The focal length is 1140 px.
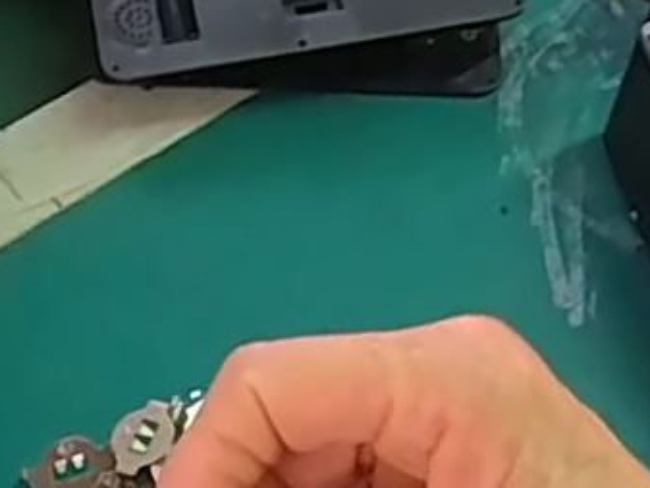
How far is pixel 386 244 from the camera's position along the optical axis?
0.337m

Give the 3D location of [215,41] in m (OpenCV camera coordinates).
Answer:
(-0.034, -0.062, 0.346)

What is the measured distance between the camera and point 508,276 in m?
0.328

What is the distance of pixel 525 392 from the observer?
0.653 ft

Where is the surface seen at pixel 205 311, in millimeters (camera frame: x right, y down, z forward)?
(-34, 19, 325)

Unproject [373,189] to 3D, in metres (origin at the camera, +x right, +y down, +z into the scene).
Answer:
(0.014, -0.016, 0.346)

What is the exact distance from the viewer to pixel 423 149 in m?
0.355

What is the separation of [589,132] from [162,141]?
13.3cm

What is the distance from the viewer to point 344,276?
0.332 m

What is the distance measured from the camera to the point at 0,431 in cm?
30.1

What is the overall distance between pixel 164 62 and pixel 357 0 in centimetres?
6.4

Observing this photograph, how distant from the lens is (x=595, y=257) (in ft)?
1.091

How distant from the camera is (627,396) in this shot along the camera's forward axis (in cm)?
31.0

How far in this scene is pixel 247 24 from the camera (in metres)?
0.350
